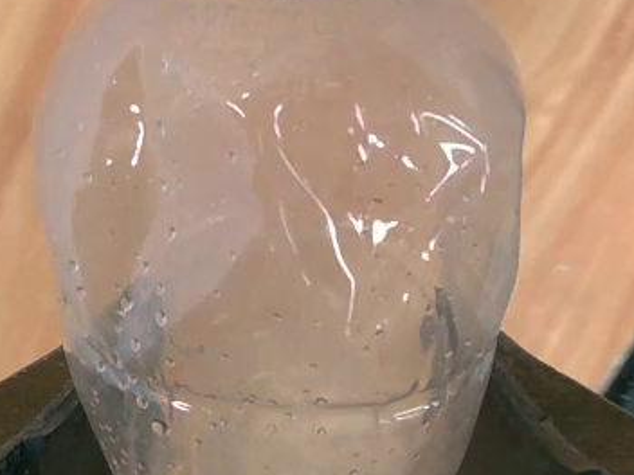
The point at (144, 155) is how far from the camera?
About 79 millimetres

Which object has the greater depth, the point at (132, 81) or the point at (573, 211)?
The point at (573, 211)

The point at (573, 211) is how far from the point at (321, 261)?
About 241 millimetres

